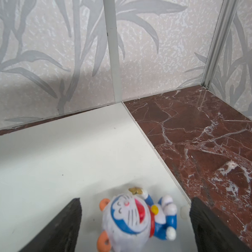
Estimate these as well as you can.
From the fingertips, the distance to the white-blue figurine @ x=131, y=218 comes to 1.4cm.
